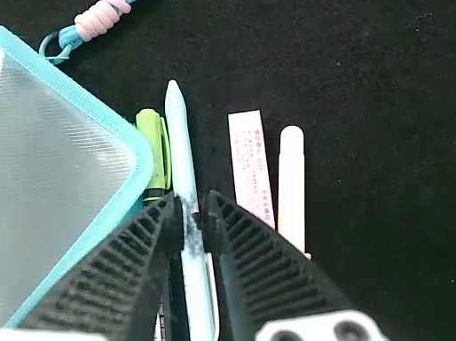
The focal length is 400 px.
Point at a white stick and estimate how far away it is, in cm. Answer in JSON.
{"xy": [291, 176], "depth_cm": 19.6}
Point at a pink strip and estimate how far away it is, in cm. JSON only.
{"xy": [249, 172], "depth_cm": 19.7}
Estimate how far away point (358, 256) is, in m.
0.185
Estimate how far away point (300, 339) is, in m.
0.076
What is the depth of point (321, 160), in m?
0.200
